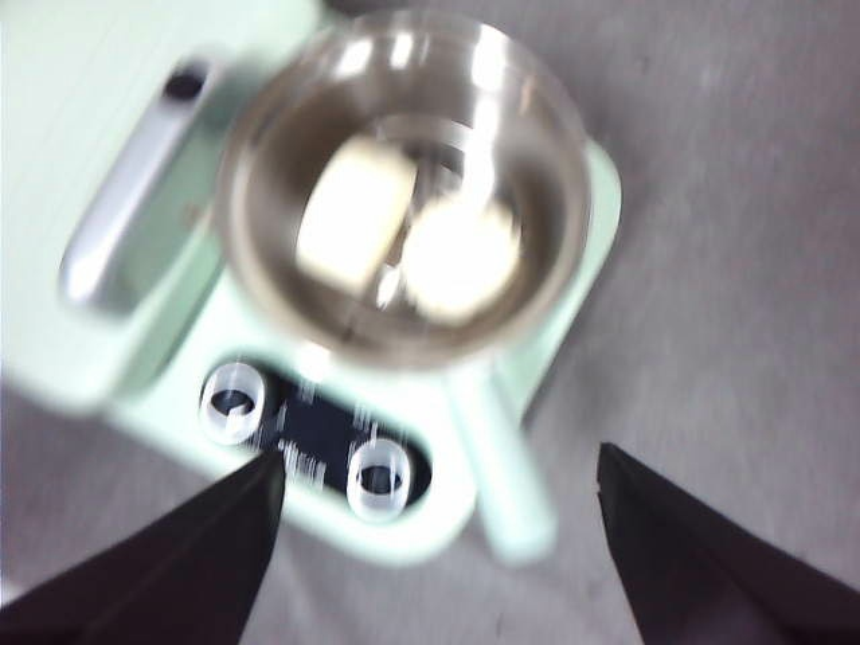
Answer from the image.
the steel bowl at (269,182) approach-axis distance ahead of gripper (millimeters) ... 151
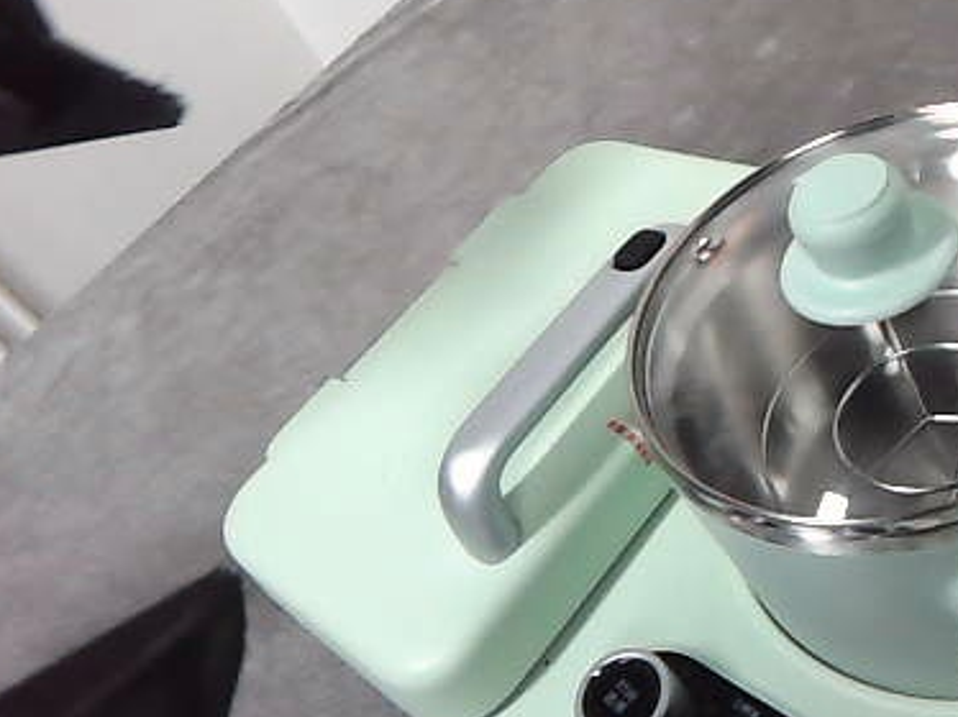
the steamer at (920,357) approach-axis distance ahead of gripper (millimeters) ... 207
